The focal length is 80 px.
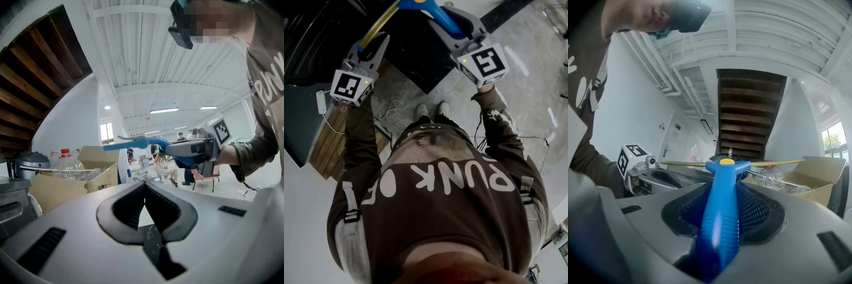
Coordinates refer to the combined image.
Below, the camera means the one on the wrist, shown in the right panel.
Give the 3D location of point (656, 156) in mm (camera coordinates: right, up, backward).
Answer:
(-1301, -350, -1898)

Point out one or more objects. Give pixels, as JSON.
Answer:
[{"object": "squeegee", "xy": [720, 221]}, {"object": "thin yellow-green blade", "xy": [777, 162]}]

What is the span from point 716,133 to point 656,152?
9.158 feet

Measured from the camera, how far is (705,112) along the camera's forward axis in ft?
8.173

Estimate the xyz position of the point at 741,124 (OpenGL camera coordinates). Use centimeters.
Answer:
(75.0, 42.8, -189.9)

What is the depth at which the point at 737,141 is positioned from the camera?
2.272 m

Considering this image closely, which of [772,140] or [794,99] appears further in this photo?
[772,140]

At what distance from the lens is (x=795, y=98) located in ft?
2.716

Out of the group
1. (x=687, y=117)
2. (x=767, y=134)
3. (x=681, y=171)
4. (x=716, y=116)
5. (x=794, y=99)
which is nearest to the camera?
(x=681, y=171)

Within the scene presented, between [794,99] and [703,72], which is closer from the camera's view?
[794,99]

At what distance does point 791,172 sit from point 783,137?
2.781 ft

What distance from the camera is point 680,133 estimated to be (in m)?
2.678

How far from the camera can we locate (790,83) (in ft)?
2.987

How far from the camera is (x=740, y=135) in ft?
6.859

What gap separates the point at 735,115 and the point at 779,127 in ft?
3.337

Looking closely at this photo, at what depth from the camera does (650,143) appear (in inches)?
67.80

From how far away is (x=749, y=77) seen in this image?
1173 millimetres

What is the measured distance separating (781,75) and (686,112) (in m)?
2.672
